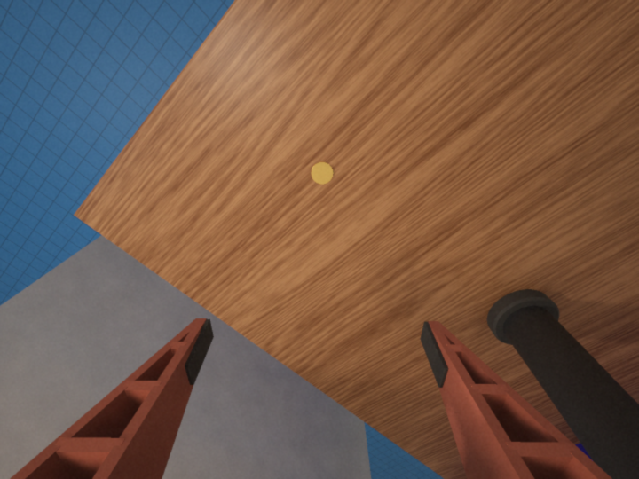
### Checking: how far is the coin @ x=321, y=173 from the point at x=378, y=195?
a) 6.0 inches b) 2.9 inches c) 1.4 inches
b

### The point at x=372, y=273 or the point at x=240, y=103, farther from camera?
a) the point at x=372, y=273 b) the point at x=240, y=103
a

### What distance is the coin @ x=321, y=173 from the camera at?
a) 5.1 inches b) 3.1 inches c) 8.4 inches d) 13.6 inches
d

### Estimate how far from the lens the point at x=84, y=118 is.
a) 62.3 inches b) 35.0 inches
b

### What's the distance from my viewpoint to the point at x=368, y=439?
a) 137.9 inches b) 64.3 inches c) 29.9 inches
b

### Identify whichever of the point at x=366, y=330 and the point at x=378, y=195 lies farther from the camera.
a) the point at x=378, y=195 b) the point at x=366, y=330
b

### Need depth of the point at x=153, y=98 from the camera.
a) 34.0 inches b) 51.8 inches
a

